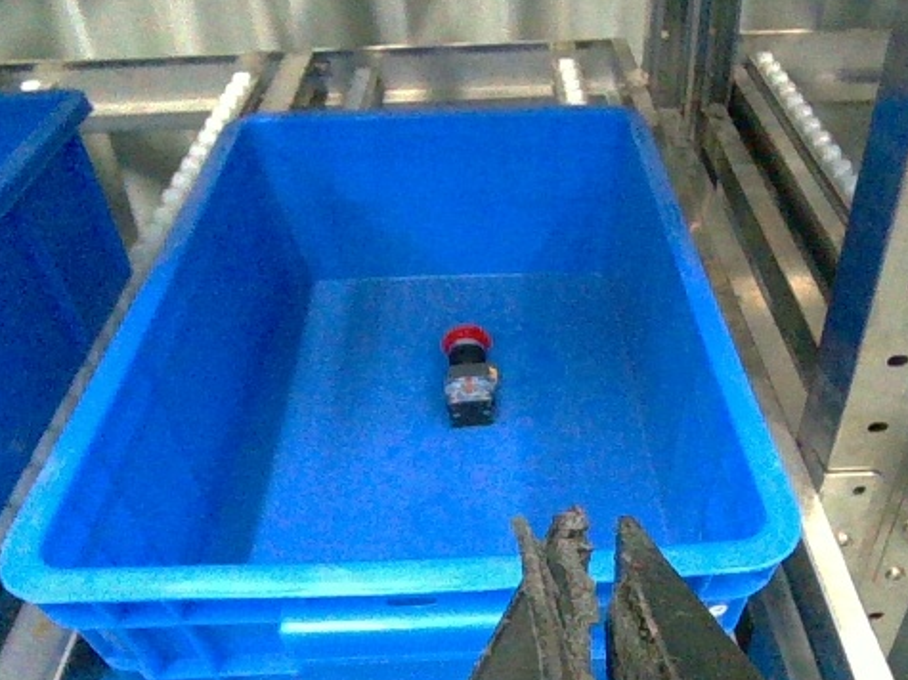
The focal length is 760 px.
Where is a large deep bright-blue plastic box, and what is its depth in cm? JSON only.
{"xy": [262, 522], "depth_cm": 50.8}
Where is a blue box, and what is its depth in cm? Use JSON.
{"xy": [25, 270], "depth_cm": 54.5}
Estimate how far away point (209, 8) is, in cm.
107.2
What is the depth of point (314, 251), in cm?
69.6
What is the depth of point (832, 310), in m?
0.447
